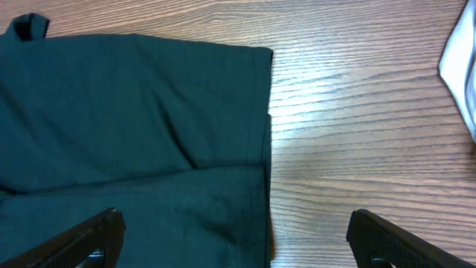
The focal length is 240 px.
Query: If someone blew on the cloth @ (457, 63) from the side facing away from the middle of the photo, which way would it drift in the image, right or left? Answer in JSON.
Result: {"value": "left"}
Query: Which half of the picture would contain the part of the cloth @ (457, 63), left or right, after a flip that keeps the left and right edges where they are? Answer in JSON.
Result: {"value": "right"}
